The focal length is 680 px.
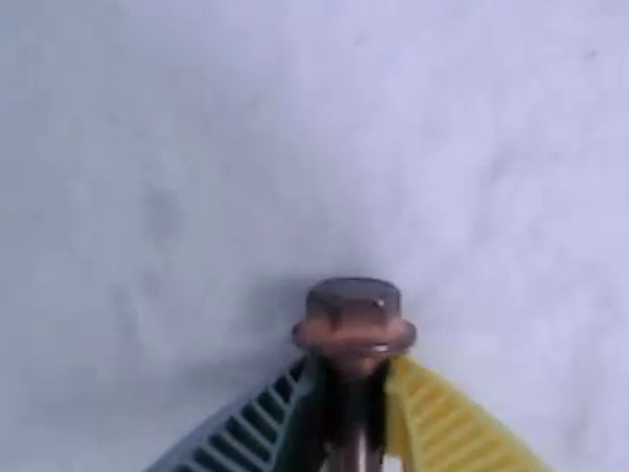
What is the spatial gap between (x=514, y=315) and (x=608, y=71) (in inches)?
1.95

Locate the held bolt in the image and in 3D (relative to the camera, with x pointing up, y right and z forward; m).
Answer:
(353, 319), at (-0.014, 0.006, 0.112)

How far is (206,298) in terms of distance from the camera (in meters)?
0.123

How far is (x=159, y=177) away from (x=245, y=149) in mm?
16

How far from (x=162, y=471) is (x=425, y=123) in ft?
0.241

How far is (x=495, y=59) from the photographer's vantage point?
12.5cm

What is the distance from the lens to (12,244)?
0.392 feet

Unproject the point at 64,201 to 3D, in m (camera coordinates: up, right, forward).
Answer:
(0.006, -0.042, 0.120)

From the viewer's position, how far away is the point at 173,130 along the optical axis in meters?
0.121

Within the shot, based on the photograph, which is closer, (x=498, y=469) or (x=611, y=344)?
(x=498, y=469)

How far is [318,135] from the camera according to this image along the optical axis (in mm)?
123

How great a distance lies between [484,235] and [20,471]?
3.62 inches

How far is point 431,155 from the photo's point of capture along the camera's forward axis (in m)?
0.125

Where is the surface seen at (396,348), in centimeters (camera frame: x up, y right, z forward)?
(-1.9, 1.4, 11.4)

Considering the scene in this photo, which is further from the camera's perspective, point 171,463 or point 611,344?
point 611,344

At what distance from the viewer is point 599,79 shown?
0.127 m

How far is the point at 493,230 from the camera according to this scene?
12.7cm
